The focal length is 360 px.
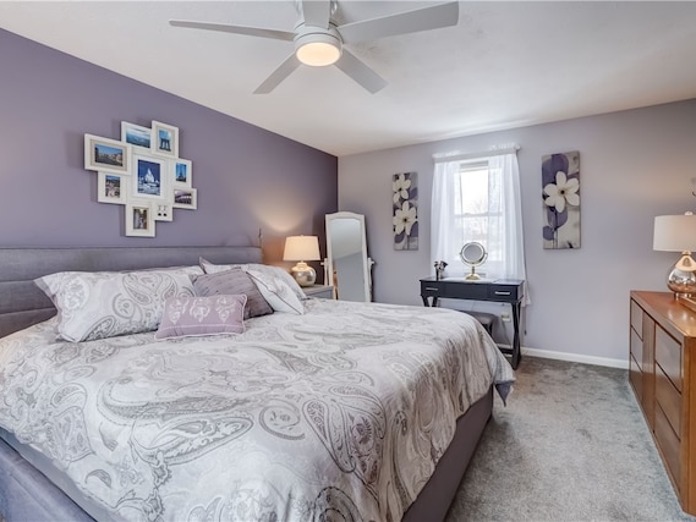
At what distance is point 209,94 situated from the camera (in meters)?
2.90

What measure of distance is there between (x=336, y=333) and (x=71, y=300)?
1.31 metres

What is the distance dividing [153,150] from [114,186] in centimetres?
42

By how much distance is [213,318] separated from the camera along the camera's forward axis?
1.83 metres

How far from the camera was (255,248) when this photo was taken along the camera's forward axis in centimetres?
348

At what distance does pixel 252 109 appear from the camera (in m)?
3.22

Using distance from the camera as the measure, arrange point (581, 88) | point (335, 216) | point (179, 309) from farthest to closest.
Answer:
point (335, 216)
point (581, 88)
point (179, 309)

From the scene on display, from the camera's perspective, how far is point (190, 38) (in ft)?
6.90

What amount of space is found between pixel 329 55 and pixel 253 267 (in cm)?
159

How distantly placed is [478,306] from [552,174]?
62.4 inches

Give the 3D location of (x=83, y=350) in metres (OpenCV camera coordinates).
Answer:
(-1.12, 0.38, 1.48)

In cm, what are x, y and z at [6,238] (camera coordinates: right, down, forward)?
(-195, -13, 198)

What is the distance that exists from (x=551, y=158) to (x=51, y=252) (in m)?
4.24

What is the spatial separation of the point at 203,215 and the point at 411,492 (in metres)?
2.72

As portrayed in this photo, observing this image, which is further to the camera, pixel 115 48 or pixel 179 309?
pixel 115 48

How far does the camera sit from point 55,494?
1185mm

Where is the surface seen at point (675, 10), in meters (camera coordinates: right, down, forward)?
(1.73, -1.33, 1.98)

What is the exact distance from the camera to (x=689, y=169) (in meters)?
3.21

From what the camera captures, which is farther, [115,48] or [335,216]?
[335,216]

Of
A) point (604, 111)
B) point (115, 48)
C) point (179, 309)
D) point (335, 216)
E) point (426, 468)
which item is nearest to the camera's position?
point (426, 468)

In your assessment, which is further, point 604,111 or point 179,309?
point 604,111

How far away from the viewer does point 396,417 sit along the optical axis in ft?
3.67

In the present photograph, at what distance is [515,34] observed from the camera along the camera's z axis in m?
2.17
